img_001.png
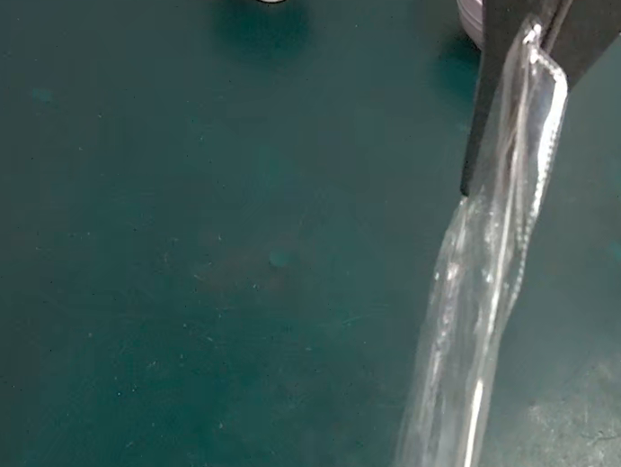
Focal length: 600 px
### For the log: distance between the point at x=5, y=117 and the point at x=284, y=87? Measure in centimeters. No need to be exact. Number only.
20

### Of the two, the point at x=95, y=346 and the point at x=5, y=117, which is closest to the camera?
point at x=95, y=346

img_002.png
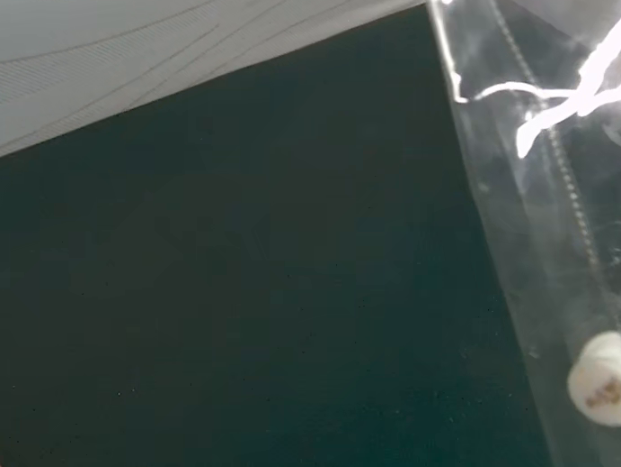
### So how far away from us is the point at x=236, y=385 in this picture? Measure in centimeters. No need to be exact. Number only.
38

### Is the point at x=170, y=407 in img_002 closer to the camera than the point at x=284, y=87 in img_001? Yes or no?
yes

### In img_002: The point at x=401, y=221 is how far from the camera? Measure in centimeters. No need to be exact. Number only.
47

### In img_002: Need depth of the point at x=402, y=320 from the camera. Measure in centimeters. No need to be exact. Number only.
41

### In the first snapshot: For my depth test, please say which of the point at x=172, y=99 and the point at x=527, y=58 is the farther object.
point at x=172, y=99

